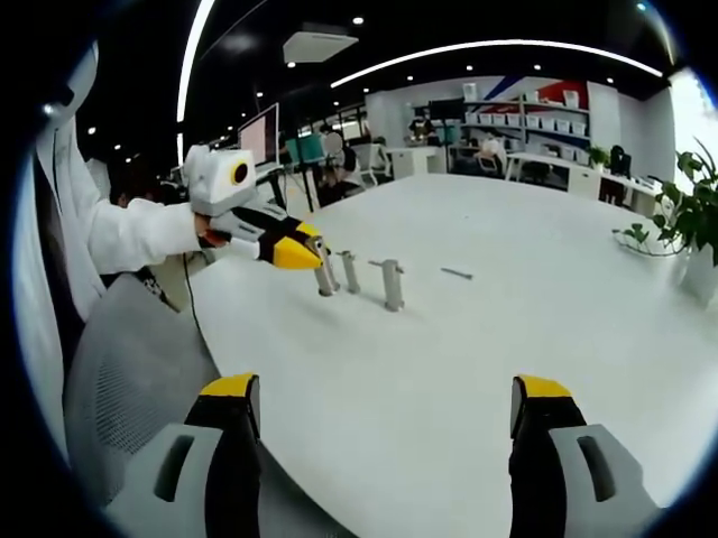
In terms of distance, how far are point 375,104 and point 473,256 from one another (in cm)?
633.7

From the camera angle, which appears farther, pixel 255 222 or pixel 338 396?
pixel 255 222

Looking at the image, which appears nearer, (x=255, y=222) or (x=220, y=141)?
(x=255, y=222)

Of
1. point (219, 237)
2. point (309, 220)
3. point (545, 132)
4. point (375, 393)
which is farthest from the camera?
point (545, 132)

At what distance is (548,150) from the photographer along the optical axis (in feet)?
11.015

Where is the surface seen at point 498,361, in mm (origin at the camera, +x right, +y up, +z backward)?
(128, -89, -208)

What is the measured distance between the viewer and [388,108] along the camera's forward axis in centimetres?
502.1

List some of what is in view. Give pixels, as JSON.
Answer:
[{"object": "grey mesh chair", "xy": [125, 392]}]

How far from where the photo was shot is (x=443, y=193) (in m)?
0.770

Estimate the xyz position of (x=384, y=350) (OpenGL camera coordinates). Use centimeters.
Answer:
(1.2, -8.2, -25.0)

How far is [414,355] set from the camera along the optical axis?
0.777 ft

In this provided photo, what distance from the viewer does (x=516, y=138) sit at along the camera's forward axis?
372.0 cm

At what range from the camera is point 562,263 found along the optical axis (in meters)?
0.326

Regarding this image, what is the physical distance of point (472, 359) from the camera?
0.716ft

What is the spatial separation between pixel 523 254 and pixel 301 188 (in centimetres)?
221.6

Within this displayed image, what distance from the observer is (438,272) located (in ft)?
1.188

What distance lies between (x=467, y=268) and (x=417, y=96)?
6277 mm

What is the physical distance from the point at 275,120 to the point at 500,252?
0.813 m
